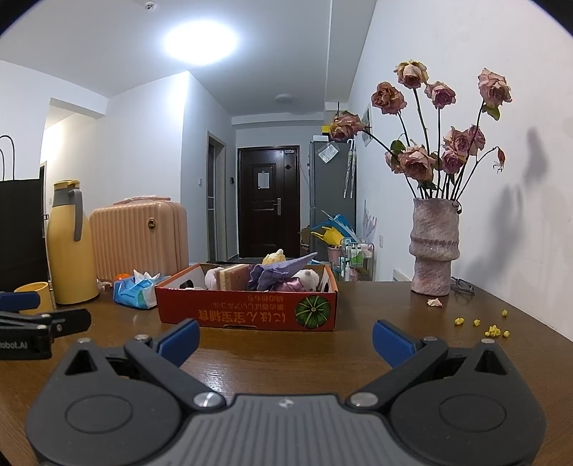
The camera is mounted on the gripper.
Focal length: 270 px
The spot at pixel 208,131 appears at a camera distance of 336.9 cm.
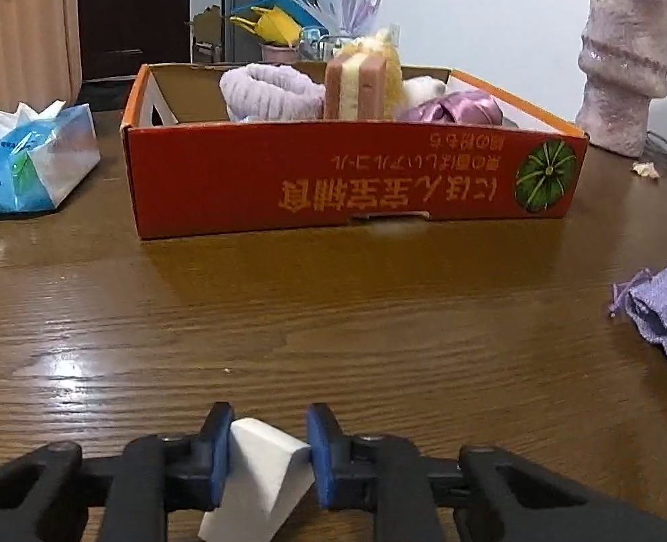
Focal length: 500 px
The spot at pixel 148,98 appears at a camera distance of 35.5 cm.
